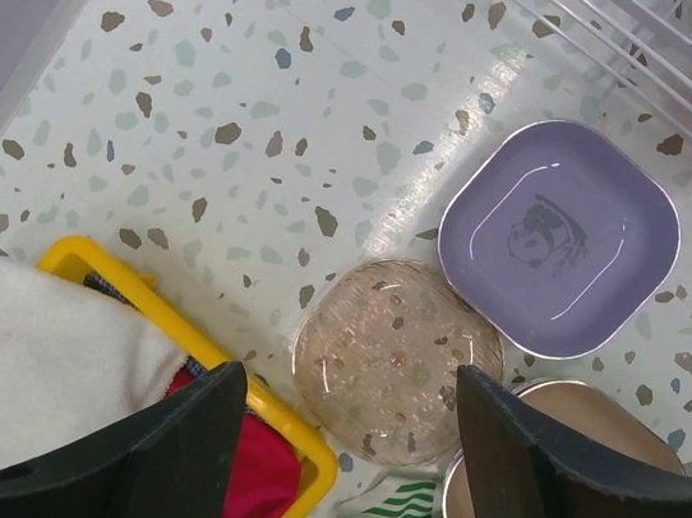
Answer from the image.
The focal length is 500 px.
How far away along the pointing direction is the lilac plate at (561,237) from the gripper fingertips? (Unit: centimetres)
19.4

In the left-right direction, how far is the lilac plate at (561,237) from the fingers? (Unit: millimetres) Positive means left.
-147

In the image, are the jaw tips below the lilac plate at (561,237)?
yes

